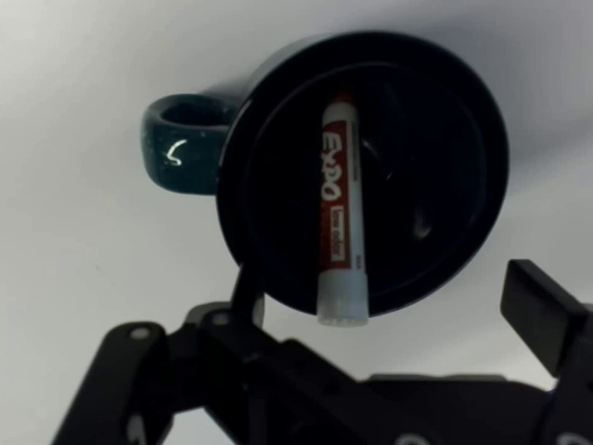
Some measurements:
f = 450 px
**Question:** Given 8 cm, is the mug @ x=179, y=148 nearer the camera than that? Answer yes or no.
**Answer:** No.

**Question:** How far is point x=42, y=334 from me, looking through this camera? (Unit: centimeters)
**Answer:** ~27.1 cm.

**Question:** am i right that point x=192, y=116 is further from camera than point x=33, y=362
Answer yes or no.
**Answer:** No.

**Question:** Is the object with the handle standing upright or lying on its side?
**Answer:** It is standing upright with its opening facing the camera.

**Question:** From this vantage point, how far off is the marker @ x=340, y=192? (Unit: centimeters)
**Answer:** ~16.9 cm.

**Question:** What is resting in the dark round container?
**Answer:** A white and red Expo marker is resting in it.

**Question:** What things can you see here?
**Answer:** A dark mug, an Expo marker, a black gripper and a white surface

